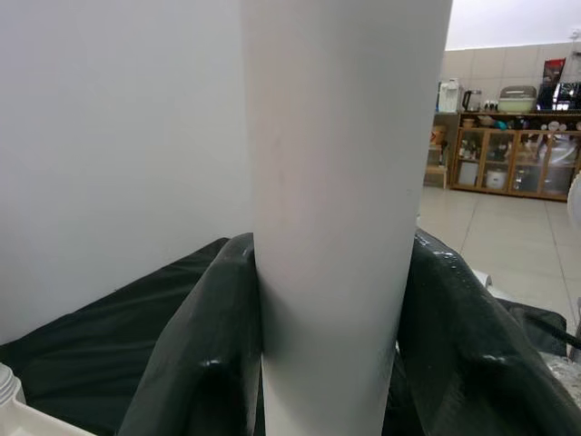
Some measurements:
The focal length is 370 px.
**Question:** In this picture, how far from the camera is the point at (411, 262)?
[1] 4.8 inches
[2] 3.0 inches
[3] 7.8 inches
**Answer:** 2

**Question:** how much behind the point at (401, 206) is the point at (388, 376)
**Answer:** 0.8 inches

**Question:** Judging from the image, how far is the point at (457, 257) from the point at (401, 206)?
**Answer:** 0.7 inches

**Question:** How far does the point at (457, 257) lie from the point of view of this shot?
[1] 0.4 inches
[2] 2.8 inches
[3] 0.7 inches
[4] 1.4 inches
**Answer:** 2

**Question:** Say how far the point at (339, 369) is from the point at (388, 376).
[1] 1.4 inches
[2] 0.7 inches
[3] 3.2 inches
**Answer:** 2

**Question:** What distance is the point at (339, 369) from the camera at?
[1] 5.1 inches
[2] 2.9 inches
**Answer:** 2

